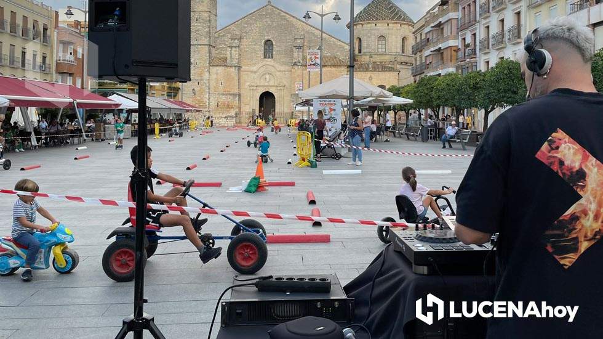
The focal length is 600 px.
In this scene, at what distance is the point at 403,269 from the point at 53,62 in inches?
2143

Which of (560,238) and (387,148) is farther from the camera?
(387,148)

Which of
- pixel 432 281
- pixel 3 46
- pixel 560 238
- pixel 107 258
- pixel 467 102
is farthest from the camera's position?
pixel 3 46

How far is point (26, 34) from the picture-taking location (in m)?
45.7

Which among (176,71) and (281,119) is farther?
(281,119)

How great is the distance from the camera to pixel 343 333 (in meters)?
2.83

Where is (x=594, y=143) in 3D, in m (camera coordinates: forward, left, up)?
(2.04, -1.00, 0.09)

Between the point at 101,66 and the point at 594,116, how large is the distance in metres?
2.70

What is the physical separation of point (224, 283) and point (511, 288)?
3.76 m

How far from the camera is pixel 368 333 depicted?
124 inches

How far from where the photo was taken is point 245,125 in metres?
69.9

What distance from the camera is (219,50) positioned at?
71625mm

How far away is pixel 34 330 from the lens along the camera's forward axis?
169 inches

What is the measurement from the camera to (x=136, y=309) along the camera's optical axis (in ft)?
11.4

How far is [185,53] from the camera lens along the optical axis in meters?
3.81

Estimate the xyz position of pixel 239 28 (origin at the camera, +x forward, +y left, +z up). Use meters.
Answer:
(70.94, 7.41, 16.76)

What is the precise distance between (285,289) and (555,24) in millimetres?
2057

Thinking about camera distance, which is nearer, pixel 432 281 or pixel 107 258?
pixel 432 281

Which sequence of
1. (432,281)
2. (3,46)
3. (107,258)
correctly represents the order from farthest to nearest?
(3,46) → (107,258) → (432,281)

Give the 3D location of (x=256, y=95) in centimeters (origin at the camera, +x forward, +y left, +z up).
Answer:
(7044, 526, 874)

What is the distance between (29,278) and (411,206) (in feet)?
11.8

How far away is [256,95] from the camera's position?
70.4m

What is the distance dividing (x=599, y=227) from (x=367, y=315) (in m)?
1.62
